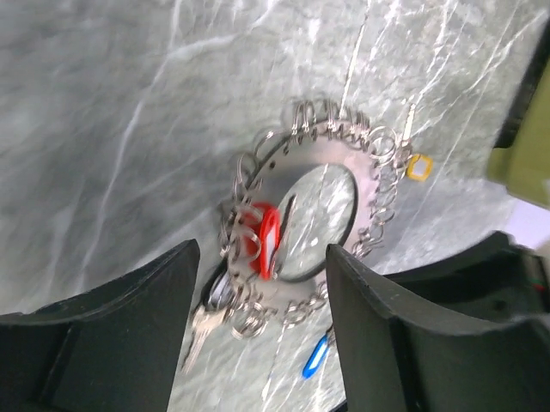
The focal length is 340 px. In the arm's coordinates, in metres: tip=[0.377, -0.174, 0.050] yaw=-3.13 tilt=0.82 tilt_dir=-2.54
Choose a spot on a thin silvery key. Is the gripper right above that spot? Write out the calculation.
Thin silvery key: at (204, 321)
Spot straight below the gripper: (216, 218)
Offset right in the picture ≈ -0.012 m
Offset up in the picture ≈ -0.067 m
Picture right, in the arm's axes = (cos(yaw), sin(yaw)) = (cos(-3.13), sin(-3.13)) = (-1.000, -0.012)
Picture up, in the arm's axes = (-sin(yaw), cos(yaw)) = (0.012, -1.000)
Move = offset right * picture right + offset up * picture up = -0.012 * (-1.000, -0.012) + (-0.067) * (0.012, -1.000) = (0.011, 0.067) m
Target = tip + move = (0.377, -0.174) + (0.011, 0.067) = (0.388, -0.107) m
Length of the move = sqrt(0.011^2 + 0.067^2) = 0.068 m
Lined up (within 0.02 m)? 0.068 >= 0.02, so no
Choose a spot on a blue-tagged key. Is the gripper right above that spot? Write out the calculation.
Blue-tagged key: at (325, 342)
Spot straight below the gripper: (216, 218)
Offset right in the picture ≈ 0.107 m
Offset up in the picture ≈ -0.169 m
Picture right, in the arm's axes = (cos(yaw), sin(yaw)) = (cos(-3.13), sin(-3.13)) = (-1.000, -0.012)
Picture up, in the arm's axes = (-sin(yaw), cos(yaw)) = (0.012, -1.000)
Move = offset right * picture right + offset up * picture up = 0.107 * (-1.000, -0.012) + (-0.169) * (0.012, -1.000) = (-0.109, 0.168) m
Target = tip + move = (0.377, -0.174) + (-0.109, 0.168) = (0.268, -0.006) m
Length of the move = sqrt((-0.109)^2 + 0.168^2) = 0.200 m
Lined up (within 0.02 m)? 0.200 >= 0.02, so no
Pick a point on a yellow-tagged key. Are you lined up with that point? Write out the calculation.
Yellow-tagged key: at (418, 169)
Spot straight below the gripper: (216, 218)
Offset right in the picture ≈ 0.205 m
Offset up in the picture ≈ -0.018 m, after correcting for the viewing angle (in raw pixels, the point is above the landing spot)
Picture right, in the arm's axes = (cos(yaw), sin(yaw)) = (cos(-3.13), sin(-3.13)) = (-1.000, -0.012)
Picture up, in the arm's axes = (-sin(yaw), cos(yaw)) = (0.012, -1.000)
Move = offset right * picture right + offset up * picture up = 0.205 * (-1.000, -0.012) + (-0.018) * (0.012, -1.000) = (-0.205, 0.016) m
Target = tip + move = (0.377, -0.174) + (-0.205, 0.016) = (0.172, -0.158) m
Length of the move = sqrt((-0.205)^2 + 0.016^2) = 0.206 m
Lined up (within 0.02 m)? 0.206 >= 0.02, so no
